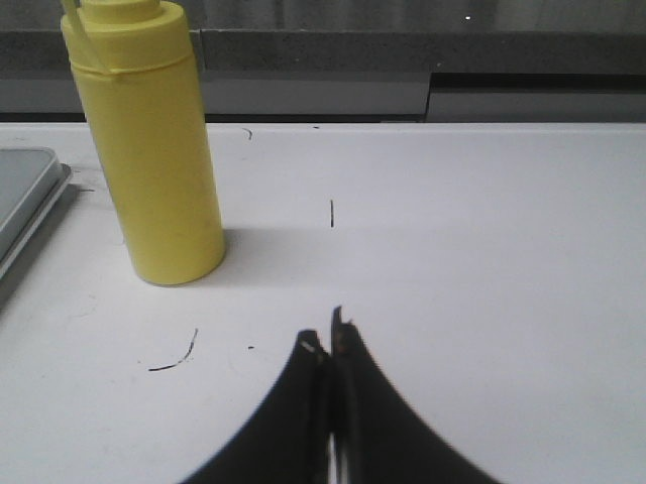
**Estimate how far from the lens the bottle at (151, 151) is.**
26.7 centimetres

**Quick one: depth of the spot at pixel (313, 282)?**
33.3 centimetres

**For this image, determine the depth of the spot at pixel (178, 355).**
28.4 centimetres

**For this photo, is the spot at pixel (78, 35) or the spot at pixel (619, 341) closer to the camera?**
the spot at pixel (78, 35)

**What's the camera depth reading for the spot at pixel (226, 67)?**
48.6 centimetres

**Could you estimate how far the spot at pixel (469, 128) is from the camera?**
51.8 centimetres

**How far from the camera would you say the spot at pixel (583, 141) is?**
49.5 centimetres

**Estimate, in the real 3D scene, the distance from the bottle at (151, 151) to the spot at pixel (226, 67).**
24.9 centimetres

